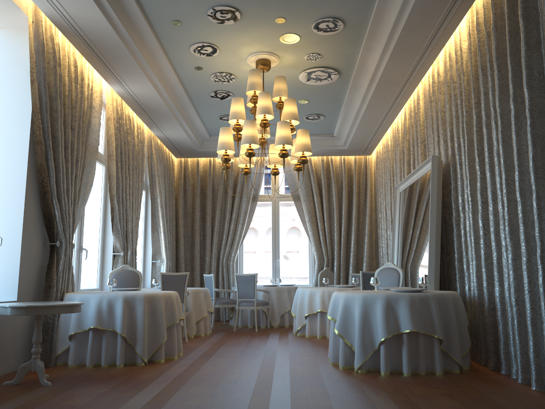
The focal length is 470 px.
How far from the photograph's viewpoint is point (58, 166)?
5.86 meters

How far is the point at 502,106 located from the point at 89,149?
5.59 metres

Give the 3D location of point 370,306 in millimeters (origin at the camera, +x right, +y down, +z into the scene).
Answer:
(1067, 1107, 5126)

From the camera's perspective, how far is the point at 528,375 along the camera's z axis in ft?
14.5

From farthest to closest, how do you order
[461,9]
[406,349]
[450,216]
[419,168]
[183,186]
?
[183,186] → [419,168] → [450,216] → [461,9] → [406,349]

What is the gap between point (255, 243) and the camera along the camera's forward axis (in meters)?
18.5

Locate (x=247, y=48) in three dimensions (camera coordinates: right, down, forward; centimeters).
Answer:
(-37, -228, 691)

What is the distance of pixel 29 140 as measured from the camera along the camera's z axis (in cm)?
557

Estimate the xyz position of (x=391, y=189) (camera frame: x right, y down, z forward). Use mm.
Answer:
(2565, -316, 10177)

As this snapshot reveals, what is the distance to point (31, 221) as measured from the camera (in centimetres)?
559

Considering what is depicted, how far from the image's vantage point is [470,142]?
19.1 ft

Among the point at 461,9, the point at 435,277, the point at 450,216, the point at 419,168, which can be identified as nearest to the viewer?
the point at 461,9

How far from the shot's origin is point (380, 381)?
4.60m

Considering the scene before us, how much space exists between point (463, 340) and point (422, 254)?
67.6 inches

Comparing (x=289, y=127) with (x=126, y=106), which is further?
(x=126, y=106)

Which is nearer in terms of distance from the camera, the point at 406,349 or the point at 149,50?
the point at 406,349

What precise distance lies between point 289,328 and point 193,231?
368 centimetres

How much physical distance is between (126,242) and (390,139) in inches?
226

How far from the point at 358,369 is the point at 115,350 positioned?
2810mm

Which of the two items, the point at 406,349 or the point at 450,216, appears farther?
the point at 450,216

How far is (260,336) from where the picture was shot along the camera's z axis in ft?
27.2

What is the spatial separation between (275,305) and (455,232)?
4589 millimetres

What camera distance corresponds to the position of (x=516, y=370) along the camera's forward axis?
4677 mm
